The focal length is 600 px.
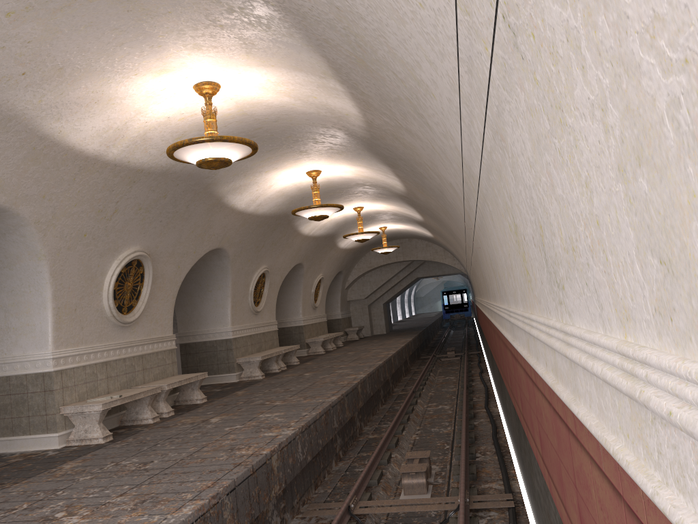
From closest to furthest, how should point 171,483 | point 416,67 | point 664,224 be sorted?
point 664,224
point 416,67
point 171,483

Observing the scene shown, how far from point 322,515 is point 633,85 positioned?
6832mm

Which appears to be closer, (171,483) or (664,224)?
(664,224)

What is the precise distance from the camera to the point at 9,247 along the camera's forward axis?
24.2 feet

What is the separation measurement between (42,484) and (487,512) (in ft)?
15.0

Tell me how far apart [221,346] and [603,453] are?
41.6 ft

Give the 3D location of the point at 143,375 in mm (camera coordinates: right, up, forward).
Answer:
(-3337, -1843, 9817)

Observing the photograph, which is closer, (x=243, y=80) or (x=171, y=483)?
(x=171, y=483)

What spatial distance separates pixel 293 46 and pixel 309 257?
44.2 ft

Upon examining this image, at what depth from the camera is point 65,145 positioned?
669 cm

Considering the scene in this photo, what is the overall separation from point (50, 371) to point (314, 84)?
4.94m

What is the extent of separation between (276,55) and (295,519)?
5.14m

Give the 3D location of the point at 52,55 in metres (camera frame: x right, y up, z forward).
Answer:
(-2.65, 1.84, 5.40)

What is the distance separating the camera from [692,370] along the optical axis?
0.76 m

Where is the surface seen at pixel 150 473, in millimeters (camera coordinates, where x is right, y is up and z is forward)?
(-1891, -2015, 5754)

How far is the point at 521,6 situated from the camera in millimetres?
1248

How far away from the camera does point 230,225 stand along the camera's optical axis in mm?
12006

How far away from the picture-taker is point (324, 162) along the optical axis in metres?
10.8

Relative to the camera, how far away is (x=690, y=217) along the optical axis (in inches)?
27.9

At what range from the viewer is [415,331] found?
26570 mm

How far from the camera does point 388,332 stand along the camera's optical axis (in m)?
28.7

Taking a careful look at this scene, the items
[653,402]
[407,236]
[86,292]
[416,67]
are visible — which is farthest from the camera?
[407,236]

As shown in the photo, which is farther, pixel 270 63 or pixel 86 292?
pixel 86 292
